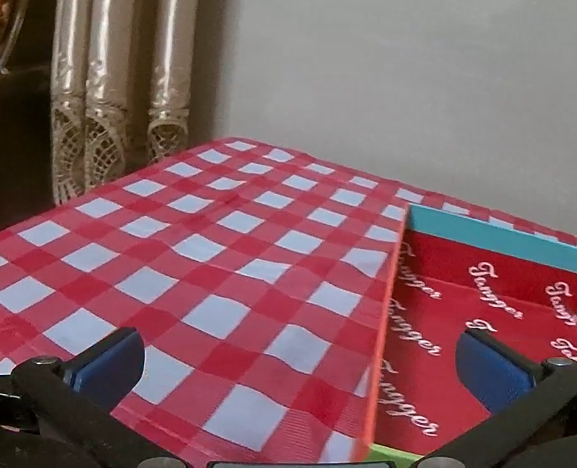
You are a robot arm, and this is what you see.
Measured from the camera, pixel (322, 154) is 65.7 cm away.
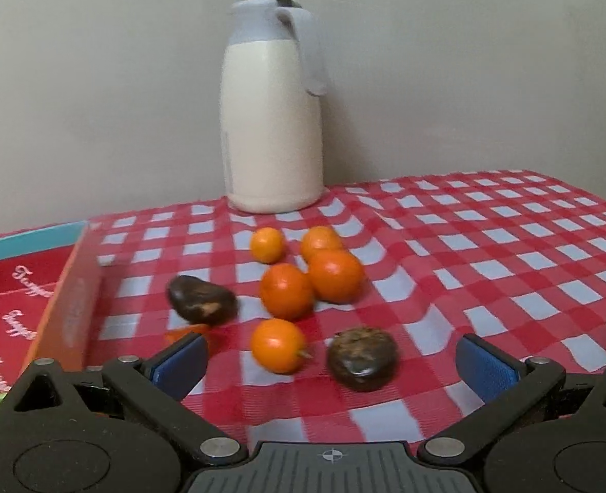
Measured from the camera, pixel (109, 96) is 49.4 cm away.
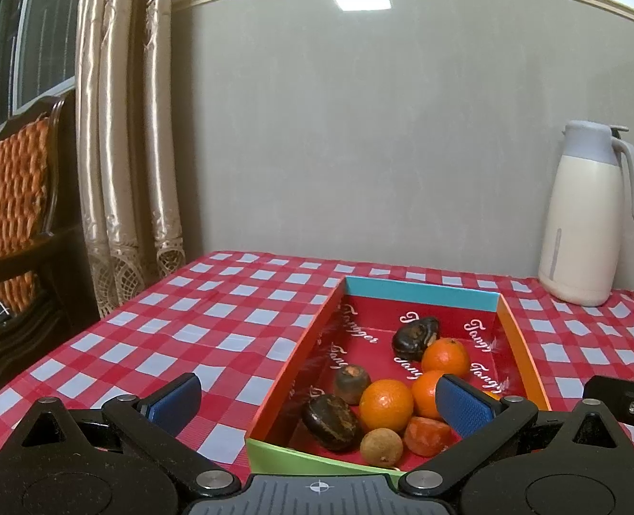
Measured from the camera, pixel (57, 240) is 59.3 cm away.
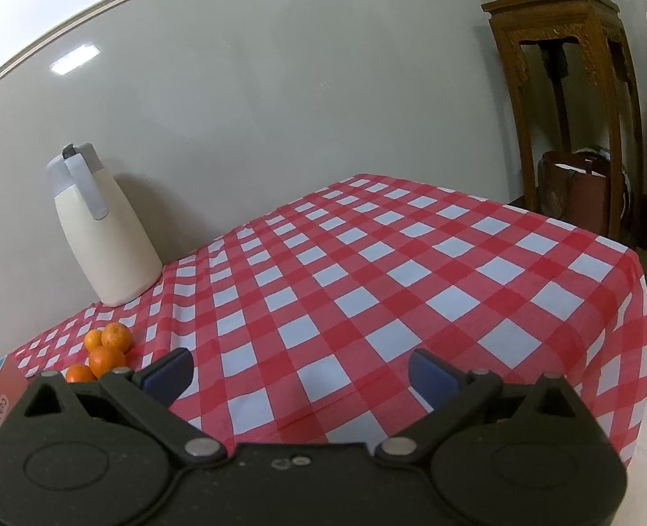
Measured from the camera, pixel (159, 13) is 44.0 cm away.
